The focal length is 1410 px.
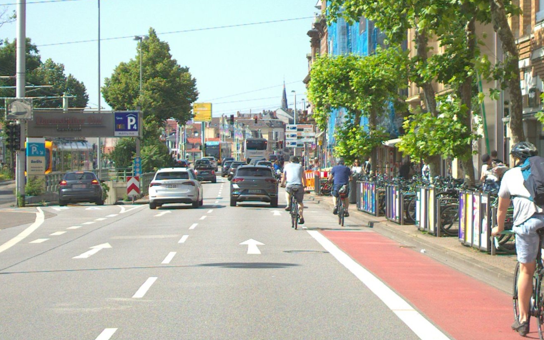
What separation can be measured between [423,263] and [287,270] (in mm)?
2965

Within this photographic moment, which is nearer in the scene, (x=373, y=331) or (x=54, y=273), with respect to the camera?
(x=373, y=331)

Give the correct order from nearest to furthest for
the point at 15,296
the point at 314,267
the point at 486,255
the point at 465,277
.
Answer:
the point at 15,296, the point at 465,277, the point at 314,267, the point at 486,255

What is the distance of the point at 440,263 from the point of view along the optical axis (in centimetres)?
2309

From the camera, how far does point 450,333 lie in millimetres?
13127

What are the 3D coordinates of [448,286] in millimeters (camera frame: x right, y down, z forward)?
(2291, 1506, 18325)

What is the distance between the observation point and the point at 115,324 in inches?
538

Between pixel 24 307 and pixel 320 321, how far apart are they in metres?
3.61

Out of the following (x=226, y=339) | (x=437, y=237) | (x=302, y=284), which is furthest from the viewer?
(x=437, y=237)

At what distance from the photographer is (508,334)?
519 inches

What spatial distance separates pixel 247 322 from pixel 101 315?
1.70 m

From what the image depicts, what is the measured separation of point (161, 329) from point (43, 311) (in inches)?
88.0

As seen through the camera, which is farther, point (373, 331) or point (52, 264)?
point (52, 264)

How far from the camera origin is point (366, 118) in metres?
65.2

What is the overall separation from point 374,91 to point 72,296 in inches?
1579

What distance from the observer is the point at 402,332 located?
13.1 metres

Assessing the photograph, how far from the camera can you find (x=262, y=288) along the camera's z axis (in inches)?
691

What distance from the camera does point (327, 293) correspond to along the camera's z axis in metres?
16.9

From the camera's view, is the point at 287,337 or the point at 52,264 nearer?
the point at 287,337

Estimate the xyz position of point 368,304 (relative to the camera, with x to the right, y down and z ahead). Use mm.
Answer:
(1069, 1481, 15684)

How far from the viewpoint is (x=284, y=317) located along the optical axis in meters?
14.1

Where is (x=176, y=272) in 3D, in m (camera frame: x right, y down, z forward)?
(-1.37, 1.46, 20.22)

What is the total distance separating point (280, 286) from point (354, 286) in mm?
984
